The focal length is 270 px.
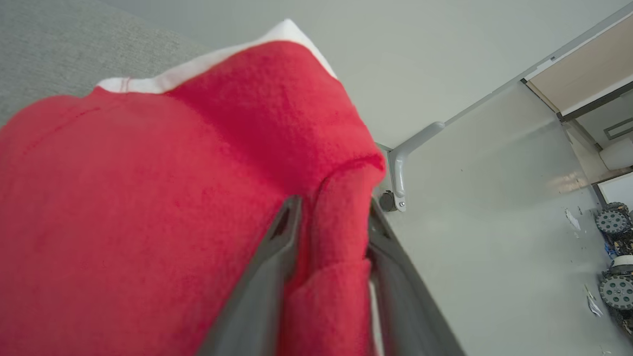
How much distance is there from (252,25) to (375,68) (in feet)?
0.834

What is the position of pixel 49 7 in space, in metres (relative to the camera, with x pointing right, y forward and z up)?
(-0.174, 0.165, 0.111)

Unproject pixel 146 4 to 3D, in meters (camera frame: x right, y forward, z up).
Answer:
(-0.266, 0.411, 0.273)

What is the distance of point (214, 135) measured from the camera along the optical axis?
129mm

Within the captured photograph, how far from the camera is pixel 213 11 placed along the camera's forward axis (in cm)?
44.5

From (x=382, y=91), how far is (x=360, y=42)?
0.142 m

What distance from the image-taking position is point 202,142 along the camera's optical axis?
0.126 m

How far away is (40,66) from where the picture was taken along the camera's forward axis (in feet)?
0.479

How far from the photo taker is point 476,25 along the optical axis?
465mm

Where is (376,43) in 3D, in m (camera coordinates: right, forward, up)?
(0.114, 0.505, 0.256)

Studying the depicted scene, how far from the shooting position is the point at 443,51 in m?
0.515

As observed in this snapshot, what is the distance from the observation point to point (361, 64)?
546 mm

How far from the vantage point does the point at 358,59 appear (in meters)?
0.536

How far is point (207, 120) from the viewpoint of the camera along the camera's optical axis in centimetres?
13.4
